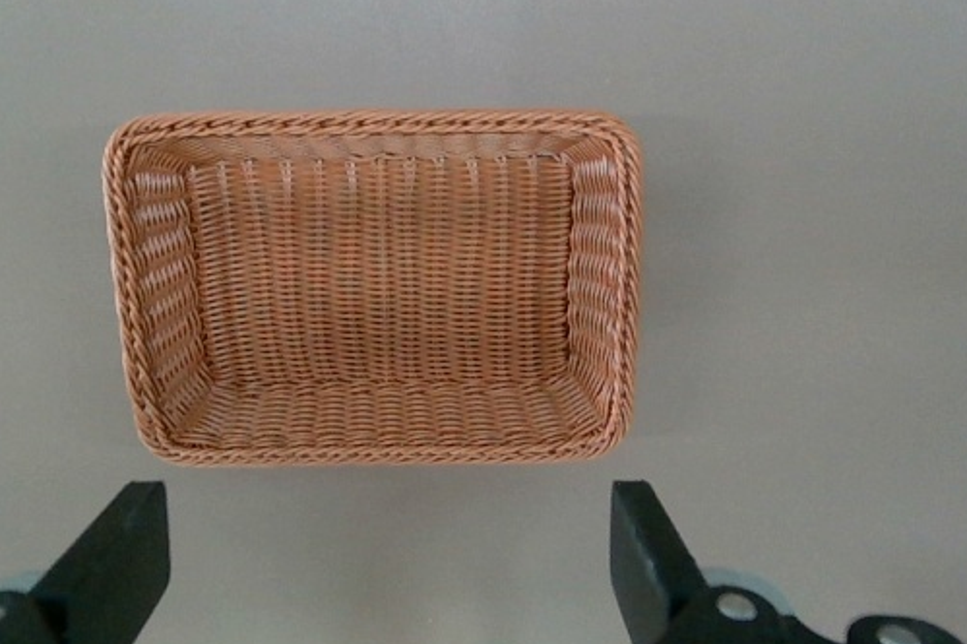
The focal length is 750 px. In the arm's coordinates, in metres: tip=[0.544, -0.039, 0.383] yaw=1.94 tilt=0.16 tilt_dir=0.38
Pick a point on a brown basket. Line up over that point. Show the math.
Brown basket: pixel (400, 288)
Spot straight below the gripper: (421, 168)
Error right in the picture ≈ -0.018 m
Error up in the picture ≈ -0.088 m
Picture right, in the arm's axes = (cos(yaw), sin(yaw)) = (cos(1.94), sin(1.94)) = (-0.361, 0.933)
Picture up, in the arm's axes = (-sin(yaw), cos(yaw)) = (-0.933, -0.361)
Move = error right × picture right + error up × picture up = -0.018 × (-0.361, 0.933) + (-0.088) × (-0.933, -0.361) = (0.089, 0.015) m
Goal = tip + move = (0.544, -0.039) + (0.089, 0.015) = (0.633, -0.024) m
Length of the move = √(0.089² + 0.015²) = 0.090 m
Lined up before moving (within 0.02 m)? 0.090 ≥ 0.02, so no
